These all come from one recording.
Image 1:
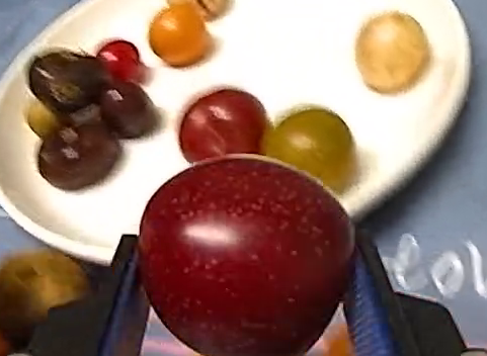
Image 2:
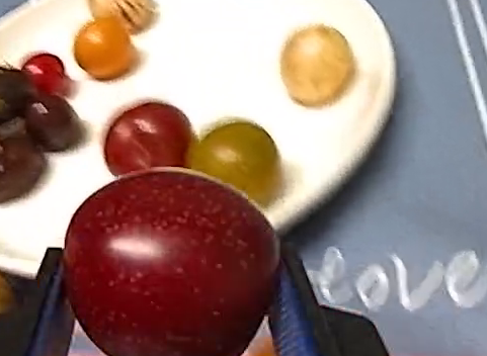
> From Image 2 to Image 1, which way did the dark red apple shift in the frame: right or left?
right
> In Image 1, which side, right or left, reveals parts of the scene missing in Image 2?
left
